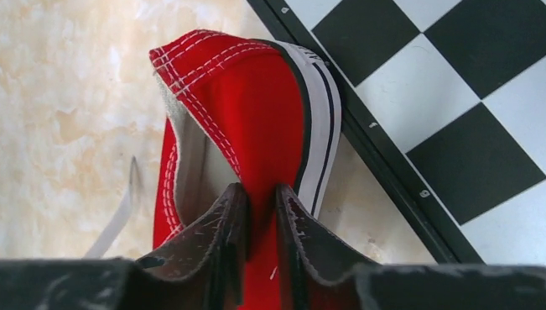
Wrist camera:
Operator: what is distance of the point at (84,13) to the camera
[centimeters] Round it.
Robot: 28 cm
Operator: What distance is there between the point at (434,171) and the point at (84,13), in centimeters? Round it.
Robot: 28 cm
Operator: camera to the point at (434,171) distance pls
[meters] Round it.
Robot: 0.15 m
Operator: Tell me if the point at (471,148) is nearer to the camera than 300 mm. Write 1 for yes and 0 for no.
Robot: 1
